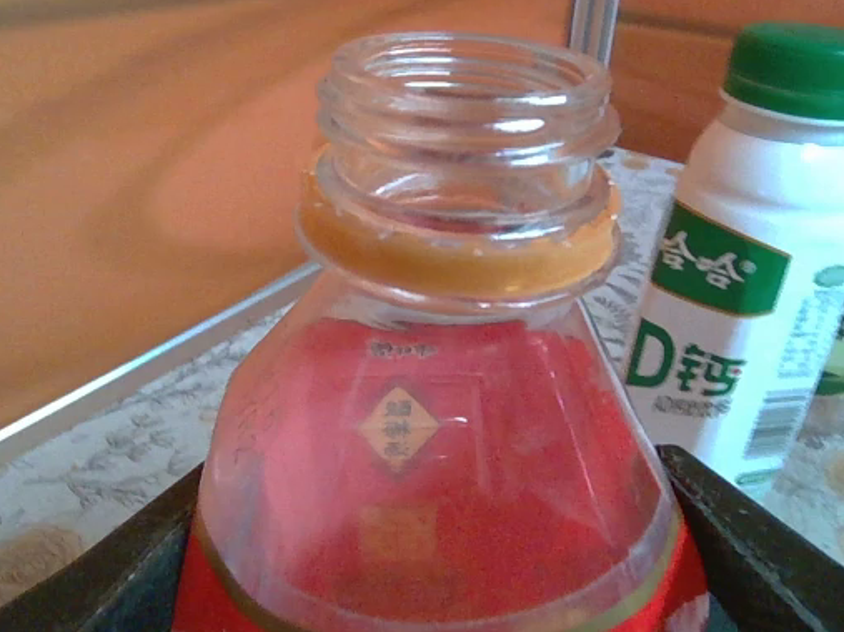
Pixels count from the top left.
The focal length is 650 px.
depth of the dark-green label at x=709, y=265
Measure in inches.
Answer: 7 in
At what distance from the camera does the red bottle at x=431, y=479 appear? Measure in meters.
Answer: 0.07 m
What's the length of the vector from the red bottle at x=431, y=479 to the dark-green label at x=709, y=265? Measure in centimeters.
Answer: 15 cm
